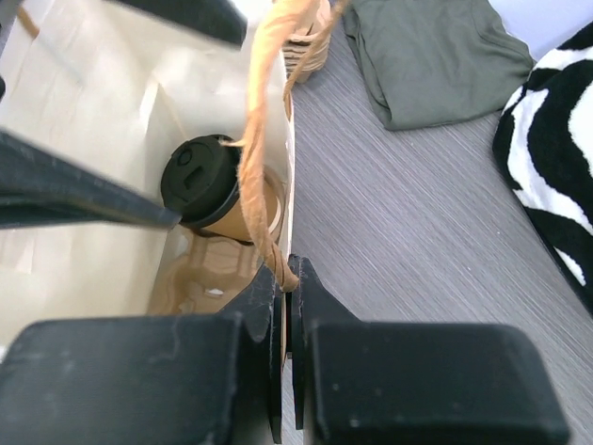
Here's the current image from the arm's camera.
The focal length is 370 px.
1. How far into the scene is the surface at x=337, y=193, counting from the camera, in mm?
453mm.
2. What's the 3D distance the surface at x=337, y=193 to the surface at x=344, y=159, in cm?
4.9cm.
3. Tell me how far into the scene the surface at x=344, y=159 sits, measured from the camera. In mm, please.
471mm.
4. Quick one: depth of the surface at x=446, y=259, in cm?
43.1cm.
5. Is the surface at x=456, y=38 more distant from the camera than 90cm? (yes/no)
No.
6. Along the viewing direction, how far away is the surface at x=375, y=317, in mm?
402mm.
